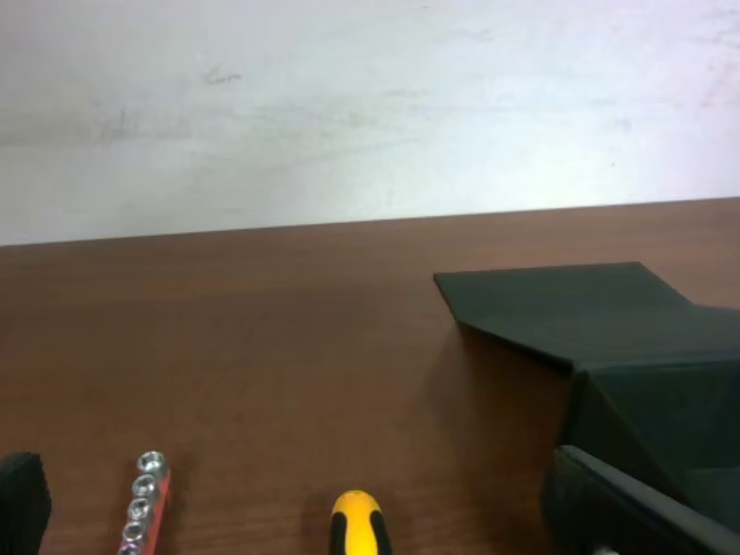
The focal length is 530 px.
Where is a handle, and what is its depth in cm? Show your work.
Position in the image: (358, 539)
Edges: (331, 535), (387, 535)
Size in the image = 387 - 331 = 56 px
Real size ≈ 2.6 cm
Distance = focal length * real size / size in the image = 530 * 2.6 / 56 = 24.6 cm
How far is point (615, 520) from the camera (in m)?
0.07
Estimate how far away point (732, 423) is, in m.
0.28
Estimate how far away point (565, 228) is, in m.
0.58
